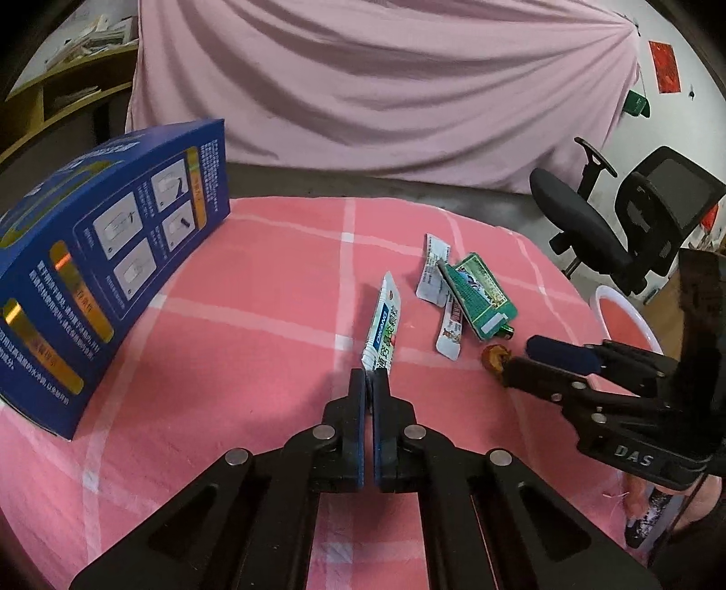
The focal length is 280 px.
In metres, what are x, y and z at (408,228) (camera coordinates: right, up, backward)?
(0.038, 0.068, -0.236)

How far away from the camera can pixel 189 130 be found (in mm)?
104

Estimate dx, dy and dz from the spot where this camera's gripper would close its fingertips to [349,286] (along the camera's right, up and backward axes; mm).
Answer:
(-9, 47, -37)

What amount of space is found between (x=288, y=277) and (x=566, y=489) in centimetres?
20.6

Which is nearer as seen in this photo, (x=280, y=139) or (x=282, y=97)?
(x=282, y=97)

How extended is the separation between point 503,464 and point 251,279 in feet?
0.483

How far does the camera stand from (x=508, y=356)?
0.520 ft

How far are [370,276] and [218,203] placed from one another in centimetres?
11.3

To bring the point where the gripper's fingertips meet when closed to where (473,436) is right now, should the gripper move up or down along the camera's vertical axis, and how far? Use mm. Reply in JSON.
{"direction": "down", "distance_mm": 30}

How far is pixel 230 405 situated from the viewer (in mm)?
99

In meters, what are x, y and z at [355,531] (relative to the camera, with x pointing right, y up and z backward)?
(-0.003, -0.083, -0.078)

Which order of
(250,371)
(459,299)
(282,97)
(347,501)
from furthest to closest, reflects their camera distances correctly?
(282,97) → (459,299) → (250,371) → (347,501)

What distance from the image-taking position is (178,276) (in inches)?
5.18

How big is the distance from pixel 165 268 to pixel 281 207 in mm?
116

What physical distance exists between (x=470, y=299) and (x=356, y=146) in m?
0.809

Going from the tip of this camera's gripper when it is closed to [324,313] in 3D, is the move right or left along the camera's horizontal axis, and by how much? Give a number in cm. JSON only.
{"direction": "left", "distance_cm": 2.1}

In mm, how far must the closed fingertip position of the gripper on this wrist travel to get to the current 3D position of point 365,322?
34

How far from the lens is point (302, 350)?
0.128 meters

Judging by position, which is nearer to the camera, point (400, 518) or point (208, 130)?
point (400, 518)

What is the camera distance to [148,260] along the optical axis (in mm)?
104

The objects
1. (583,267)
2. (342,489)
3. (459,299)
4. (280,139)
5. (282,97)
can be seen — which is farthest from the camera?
(583,267)

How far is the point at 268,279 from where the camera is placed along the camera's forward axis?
0.501ft

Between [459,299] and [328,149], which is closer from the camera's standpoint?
[459,299]

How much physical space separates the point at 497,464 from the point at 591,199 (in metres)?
1.555

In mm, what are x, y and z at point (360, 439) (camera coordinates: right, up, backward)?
(-1, -40, -78)

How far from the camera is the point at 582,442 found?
3.29 inches

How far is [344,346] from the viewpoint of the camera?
0.137 m
